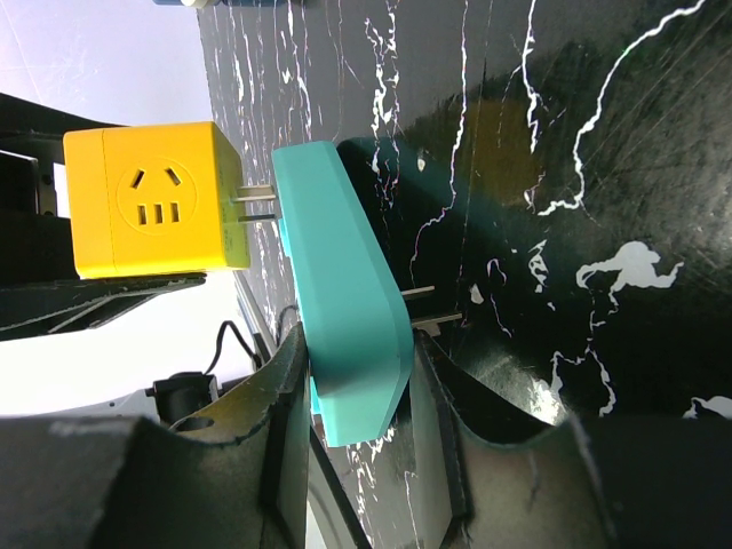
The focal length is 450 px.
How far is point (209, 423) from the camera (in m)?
0.072
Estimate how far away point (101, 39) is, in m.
0.589
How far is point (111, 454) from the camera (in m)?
0.036
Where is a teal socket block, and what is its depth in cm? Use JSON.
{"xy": [357, 325], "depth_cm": 12.6}
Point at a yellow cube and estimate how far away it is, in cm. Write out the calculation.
Location: (153, 208)
Endpoints: (151, 127), (161, 273)
Size in pixels = √((161 − 151)² + (273 − 127)²) = 146 px
True size ≈ 5.8 cm
Distance = focal length × true size / size in pixels = 450 × 5.8 / 146 = 17.9 cm
